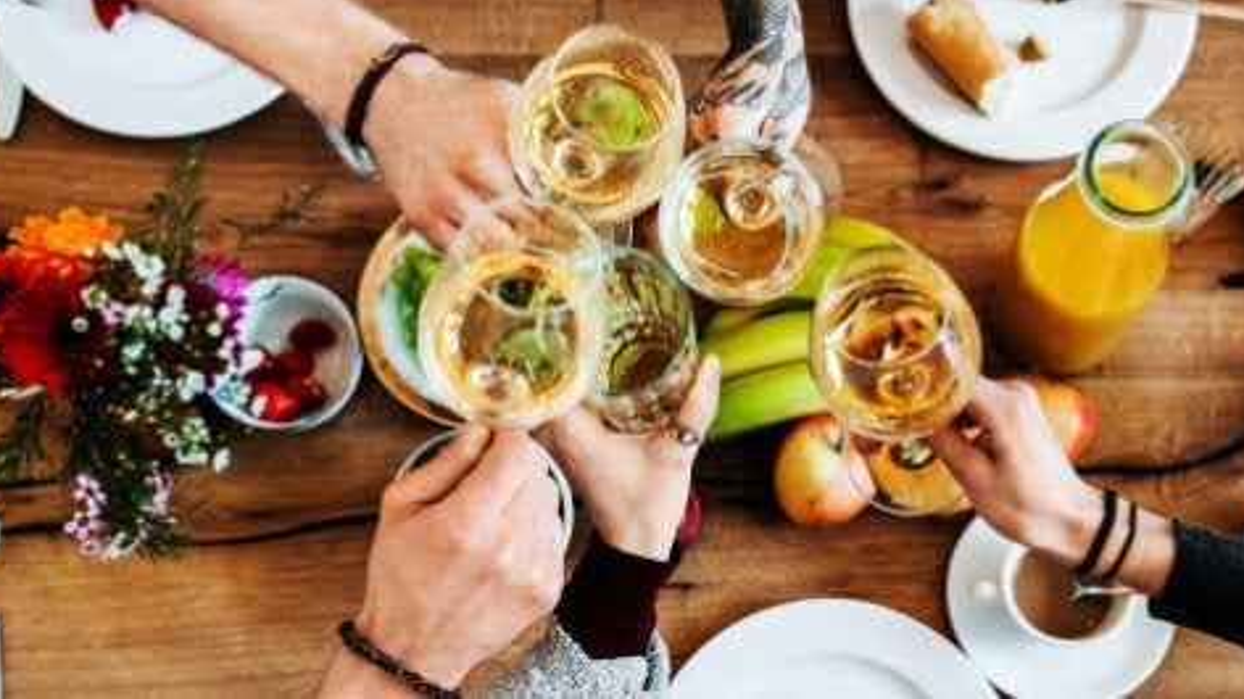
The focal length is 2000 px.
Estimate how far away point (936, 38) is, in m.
1.338
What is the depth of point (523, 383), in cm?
108.0
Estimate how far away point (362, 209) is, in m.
1.357
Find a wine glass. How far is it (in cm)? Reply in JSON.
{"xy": [894, 367], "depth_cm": 106.9}
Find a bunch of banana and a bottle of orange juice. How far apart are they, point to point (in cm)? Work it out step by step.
Bunch of banana: pixel (778, 341), depth ≈ 126.6 cm
Bottle of orange juice: pixel (1092, 249), depth ≈ 123.2 cm
Difference across the image ≈ 19.9 cm
Depth difference = 126.6 - 123.2 = 3.4 cm
Total distance = sqrt(difference across the image^2 + depth difference^2) = sqrt(19.9^2 + 3.4^2) = 20.2 cm
